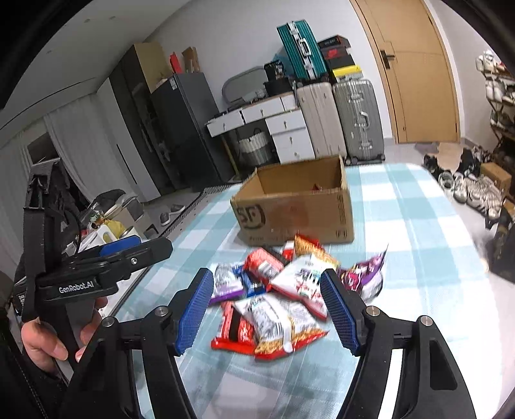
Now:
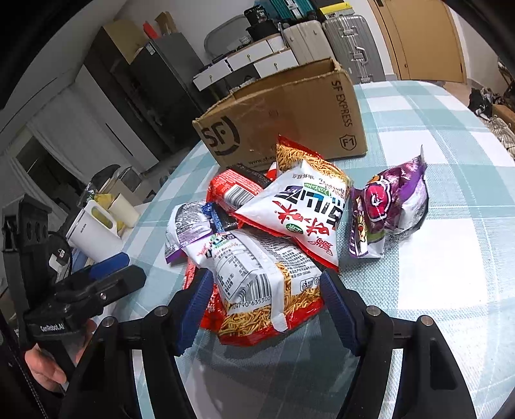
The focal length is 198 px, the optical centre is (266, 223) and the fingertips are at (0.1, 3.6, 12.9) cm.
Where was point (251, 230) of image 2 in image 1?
[275, 294]
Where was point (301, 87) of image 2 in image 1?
[316, 197]
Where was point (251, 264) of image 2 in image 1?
[273, 316]
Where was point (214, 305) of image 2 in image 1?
[248, 335]
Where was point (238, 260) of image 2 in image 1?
[267, 314]
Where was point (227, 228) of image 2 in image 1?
[256, 288]
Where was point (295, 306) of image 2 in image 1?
[297, 338]
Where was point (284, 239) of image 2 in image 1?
[296, 300]
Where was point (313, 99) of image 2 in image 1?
[322, 206]
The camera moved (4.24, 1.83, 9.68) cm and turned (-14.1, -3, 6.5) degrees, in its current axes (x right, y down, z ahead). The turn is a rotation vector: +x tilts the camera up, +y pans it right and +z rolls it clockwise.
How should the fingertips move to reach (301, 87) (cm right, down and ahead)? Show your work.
Same point in image 1: (316, 197)
Lens distortion: too large to triangulate
Depth by eye: about 15.3 cm
Right of the camera: about 3.3 cm
Down from the camera: about -12.8 cm
From the fingertips = (right, down, depth) - fingertips = (3.3, -12.8, 15.3) - (0.1, 3.6, 12.9) = (3.2, -16.4, 2.4) cm
Would closing now pinch that exact spot? no
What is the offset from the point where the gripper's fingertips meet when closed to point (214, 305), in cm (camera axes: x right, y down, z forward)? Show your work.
Same point in image 1: (248, 335)
Lens distortion: noticeable, but triangulation still works here
Corrected for the turn = (248, 335) rotated by (14.1, 3, -6.5) degrees = (269, 278)
Shift in x = 269 - 214 = 55 px
Pixels from centre = 269 - 266 = 3 px
Depth = (focal length * move right - pixels from centre * move ahead) / shift = (198 * 4.24 - 3 * 9.68) / 55 = (839.52 - 29.04) / 55 = 810.48 / 55 = 14.7 cm
Right of the camera: about -4.2 cm
Down from the camera: about 6.7 cm
From the fingertips = (right, down, depth) - fingertips = (-4.2, 6.7, 14.7) - (0.1, 3.6, 12.9) = (-4.3, 3.1, 1.8) cm
Would closing now pinch that exact spot? no
